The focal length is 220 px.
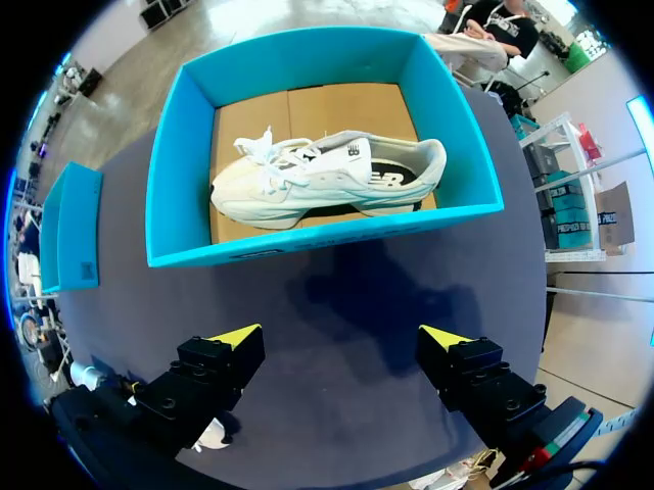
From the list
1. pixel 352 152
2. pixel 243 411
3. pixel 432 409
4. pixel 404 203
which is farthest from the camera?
pixel 432 409

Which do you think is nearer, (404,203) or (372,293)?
(404,203)

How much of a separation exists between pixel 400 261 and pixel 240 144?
10.26 inches

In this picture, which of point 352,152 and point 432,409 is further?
point 432,409

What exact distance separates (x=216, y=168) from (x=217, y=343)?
1.043 ft

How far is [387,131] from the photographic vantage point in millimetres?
313

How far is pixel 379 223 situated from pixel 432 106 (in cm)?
23.4

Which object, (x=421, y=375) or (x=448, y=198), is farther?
(x=421, y=375)

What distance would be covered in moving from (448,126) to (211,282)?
413 millimetres

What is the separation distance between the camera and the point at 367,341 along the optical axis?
11.84 inches

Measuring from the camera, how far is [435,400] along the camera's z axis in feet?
0.995

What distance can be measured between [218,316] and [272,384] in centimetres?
13.9

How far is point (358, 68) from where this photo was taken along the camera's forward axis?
0.892 ft

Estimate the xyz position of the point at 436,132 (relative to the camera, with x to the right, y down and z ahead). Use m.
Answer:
(0.141, -0.175, 0.260)

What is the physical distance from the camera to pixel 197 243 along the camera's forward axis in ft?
0.830

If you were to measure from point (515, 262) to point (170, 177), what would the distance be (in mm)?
580

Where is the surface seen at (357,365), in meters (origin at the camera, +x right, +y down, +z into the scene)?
(0.025, 0.177, 0.298)

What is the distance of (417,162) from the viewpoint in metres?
0.243

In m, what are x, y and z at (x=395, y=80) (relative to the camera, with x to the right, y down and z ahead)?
(0.105, -0.328, 0.306)

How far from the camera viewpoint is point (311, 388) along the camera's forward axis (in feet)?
0.957

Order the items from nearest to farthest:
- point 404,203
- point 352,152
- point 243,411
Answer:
point 352,152 → point 404,203 → point 243,411

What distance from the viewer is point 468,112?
0.600 feet

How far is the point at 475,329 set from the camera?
0.313 meters
